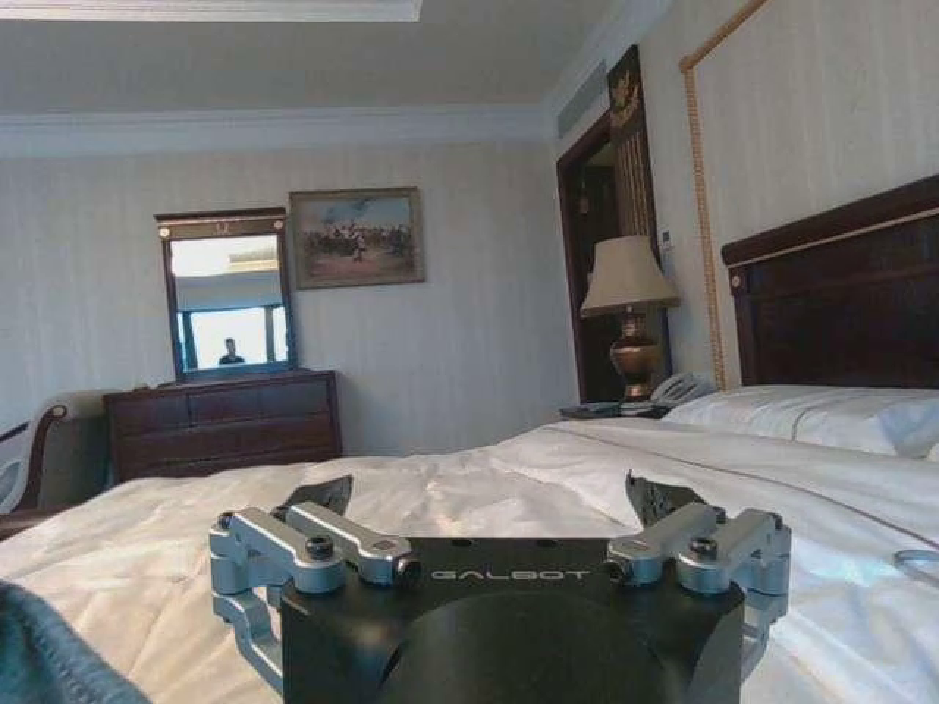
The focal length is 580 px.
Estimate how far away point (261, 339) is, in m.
3.44
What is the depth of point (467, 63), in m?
3.17
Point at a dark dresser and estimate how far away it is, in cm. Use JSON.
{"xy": [220, 424], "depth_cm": 296.3}
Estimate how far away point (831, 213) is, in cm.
162.8
